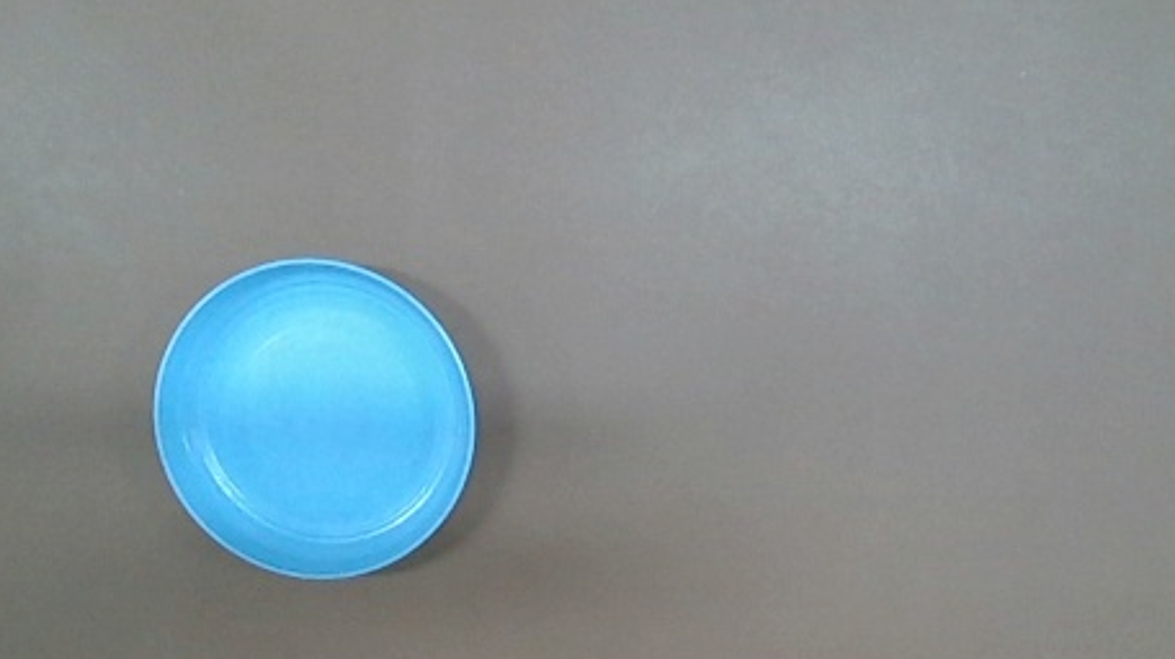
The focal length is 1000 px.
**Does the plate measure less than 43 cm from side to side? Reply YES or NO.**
YES

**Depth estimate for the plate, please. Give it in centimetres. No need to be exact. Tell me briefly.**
62 cm from the camera.

